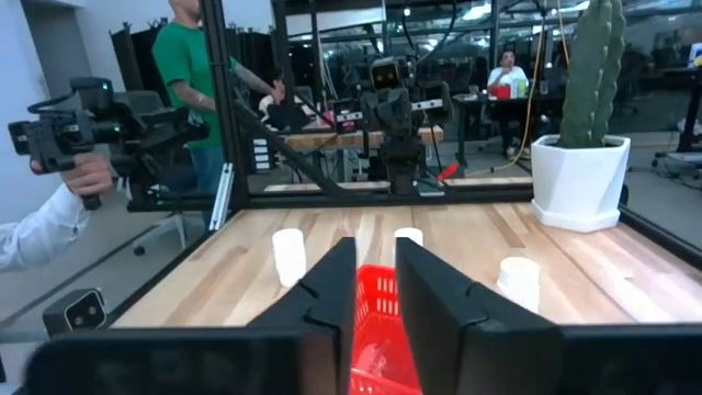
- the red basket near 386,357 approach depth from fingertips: 17 cm
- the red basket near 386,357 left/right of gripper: Right
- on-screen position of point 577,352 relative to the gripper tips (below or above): Below
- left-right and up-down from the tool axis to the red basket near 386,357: Right by 2 cm; down by 21 cm
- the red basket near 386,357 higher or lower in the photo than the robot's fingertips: Lower
